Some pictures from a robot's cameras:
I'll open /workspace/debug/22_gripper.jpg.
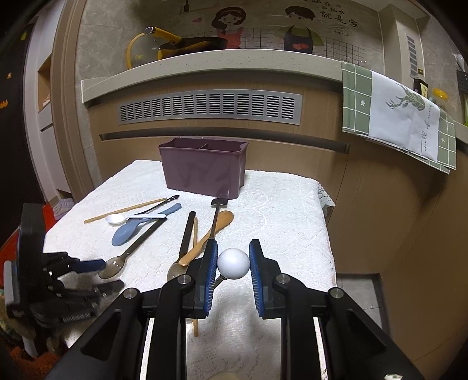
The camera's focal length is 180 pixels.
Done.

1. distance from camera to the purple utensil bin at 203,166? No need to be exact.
356 millimetres.
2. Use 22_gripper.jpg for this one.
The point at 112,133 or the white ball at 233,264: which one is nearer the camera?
The white ball at 233,264.
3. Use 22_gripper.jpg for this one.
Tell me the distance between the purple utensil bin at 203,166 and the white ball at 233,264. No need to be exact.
277 millimetres.
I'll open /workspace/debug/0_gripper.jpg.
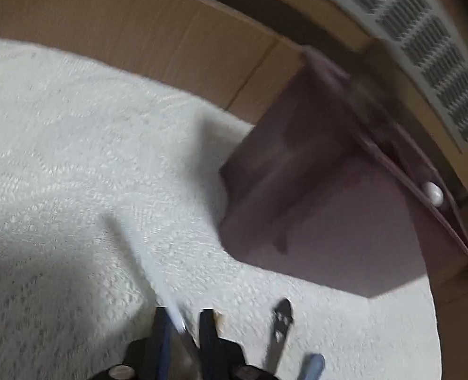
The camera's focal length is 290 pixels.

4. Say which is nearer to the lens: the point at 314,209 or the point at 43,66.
The point at 314,209.
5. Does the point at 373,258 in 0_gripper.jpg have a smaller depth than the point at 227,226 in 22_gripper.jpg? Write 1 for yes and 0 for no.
1
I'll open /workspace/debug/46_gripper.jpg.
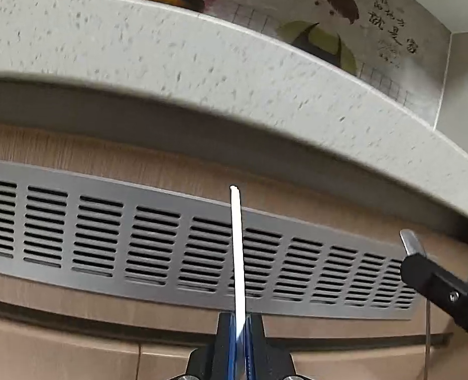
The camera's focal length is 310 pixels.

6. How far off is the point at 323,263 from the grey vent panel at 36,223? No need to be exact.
216 millimetres.
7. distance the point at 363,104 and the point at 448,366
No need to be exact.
480 millimetres.
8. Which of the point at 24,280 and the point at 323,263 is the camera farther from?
The point at 323,263.
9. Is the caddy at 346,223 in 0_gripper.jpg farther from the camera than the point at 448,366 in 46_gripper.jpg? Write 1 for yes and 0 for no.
0
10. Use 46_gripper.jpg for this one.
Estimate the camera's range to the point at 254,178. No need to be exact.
209 millimetres.
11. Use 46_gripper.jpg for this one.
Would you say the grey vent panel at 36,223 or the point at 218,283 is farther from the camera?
The point at 218,283.
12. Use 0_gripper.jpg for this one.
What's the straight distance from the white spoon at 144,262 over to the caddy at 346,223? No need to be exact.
105 millimetres.
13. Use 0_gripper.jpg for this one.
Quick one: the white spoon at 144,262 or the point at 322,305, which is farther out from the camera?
The point at 322,305.
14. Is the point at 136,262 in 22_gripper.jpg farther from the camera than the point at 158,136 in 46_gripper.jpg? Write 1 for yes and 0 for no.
1
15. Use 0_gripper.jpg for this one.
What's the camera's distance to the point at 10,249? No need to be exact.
99 millimetres.
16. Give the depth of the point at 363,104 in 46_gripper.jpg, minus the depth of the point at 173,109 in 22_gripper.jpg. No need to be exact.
-265 millimetres.
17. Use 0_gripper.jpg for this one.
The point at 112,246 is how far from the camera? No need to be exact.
131 millimetres.
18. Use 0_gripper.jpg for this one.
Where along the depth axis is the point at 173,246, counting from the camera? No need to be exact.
151 millimetres.
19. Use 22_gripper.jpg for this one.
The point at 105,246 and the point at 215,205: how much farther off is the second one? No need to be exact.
114 millimetres.
